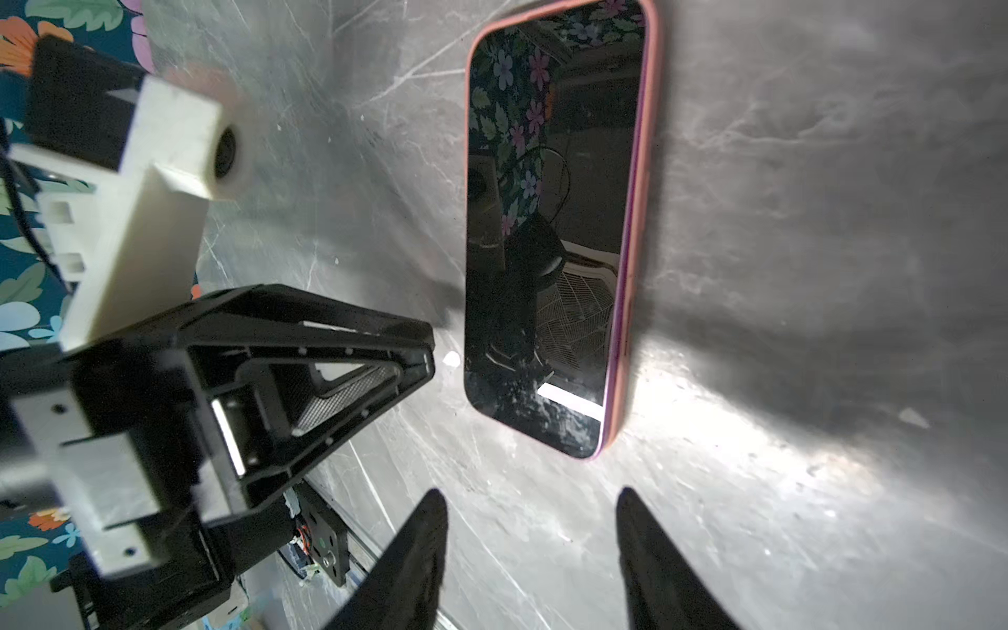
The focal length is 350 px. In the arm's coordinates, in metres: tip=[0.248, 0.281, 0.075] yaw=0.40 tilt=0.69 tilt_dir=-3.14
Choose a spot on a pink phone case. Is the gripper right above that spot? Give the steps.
Pink phone case: at (617, 370)
Spot straight below the gripper: (604, 421)
Gap right in the image: about 0.004 m
Gap up in the image: about 0.019 m
Image right, in the arm's axes = (cos(yaw), sin(yaw)) = (cos(0.40), sin(0.40)) = (0.921, 0.389)
Image up, in the arm's axes = (-sin(yaw), cos(yaw)) = (-0.389, 0.921)
Move = gap right * image right + gap up * image up = 0.004 * (0.921, 0.389) + 0.019 * (-0.389, 0.921) = (-0.004, 0.019) m
Goal = tip + move = (0.248, 0.281) + (-0.004, 0.019) = (0.244, 0.300) m
Distance to move = sqrt((-0.004)^2 + 0.019^2) = 0.019 m
Lined up (within 0.02 m)? 0.019 < 0.02, so yes
